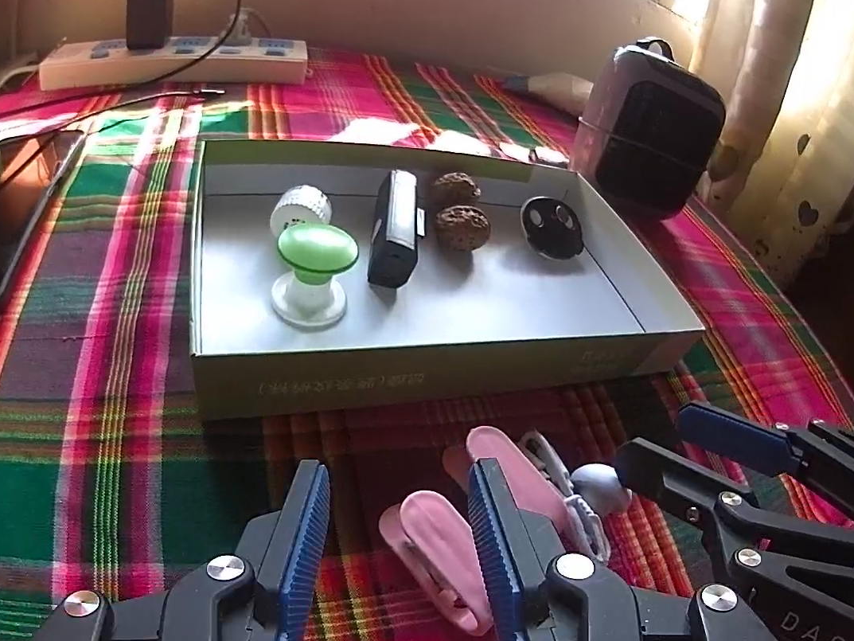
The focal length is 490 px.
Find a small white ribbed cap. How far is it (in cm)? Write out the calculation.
Pixel: (299, 207)
Edges: (269, 218), (328, 199)
Apparent size = sqrt((328 - 269)^2 + (218 - 199)^2) = 62 px
Real size: about 2.9 cm
Depth = focal length * real size / apparent size = 490 * 2.9 / 62 = 22.9 cm
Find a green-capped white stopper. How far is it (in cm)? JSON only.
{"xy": [313, 273], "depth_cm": 18.4}
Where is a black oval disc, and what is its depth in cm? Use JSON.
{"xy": [551, 228], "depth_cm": 27.9}
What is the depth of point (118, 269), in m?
0.202
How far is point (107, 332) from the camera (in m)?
0.177
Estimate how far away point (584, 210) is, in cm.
30.1
